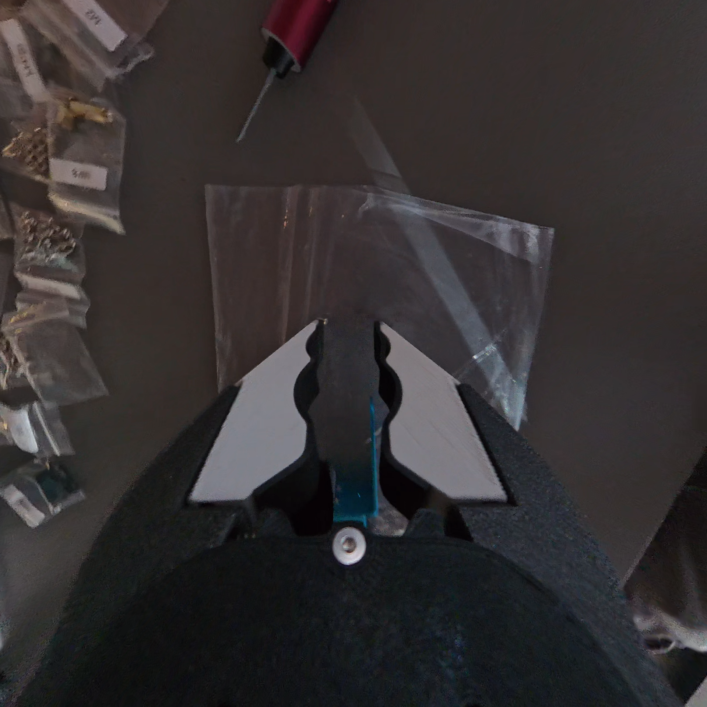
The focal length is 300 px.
Query: Is the surface at 74,415 more distant from the camera than 0.1m? Yes or no?
Result: Yes.
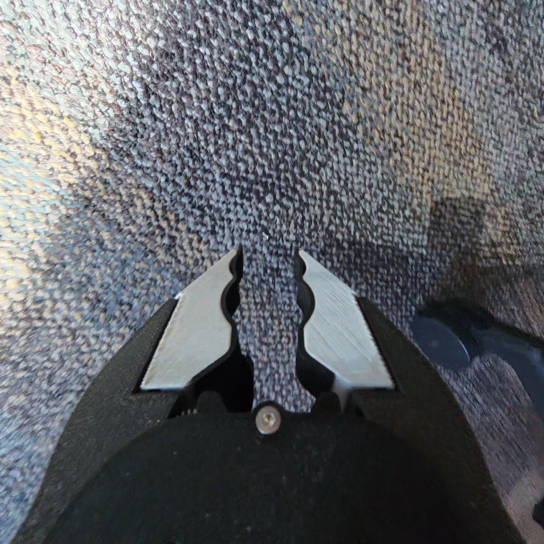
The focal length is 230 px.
Query: Is the surface at 32,187 more distant from the camera than 0.25m? Yes or no?
Result: No.
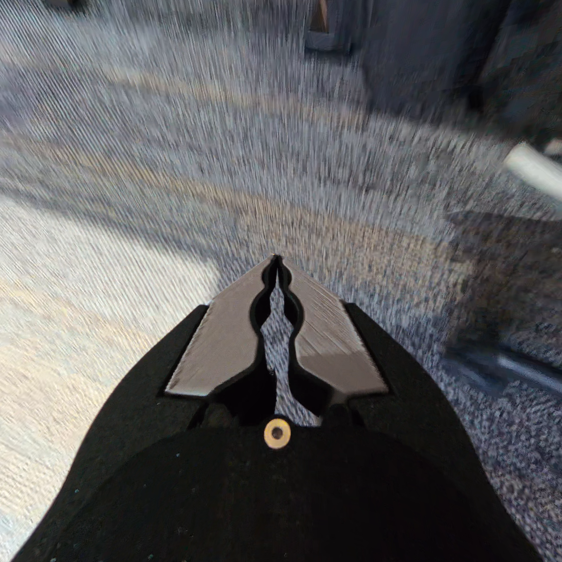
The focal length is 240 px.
Query: Is the surface at 276,257 more distant from the camera than 0.3m? Yes or no?
Result: No.
